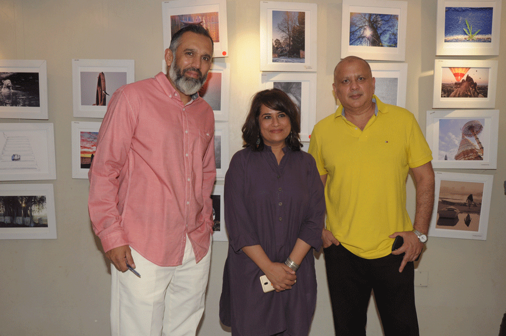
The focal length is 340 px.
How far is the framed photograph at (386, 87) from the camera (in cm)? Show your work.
Edges: (388, 62), (388, 104)
Real span ~ 31.1 cm
Apparent span = 104 - 62 = 42 px
Depth = focal length * real span / apparent span = 340 * 31.1 / 42 = 251.8 cm
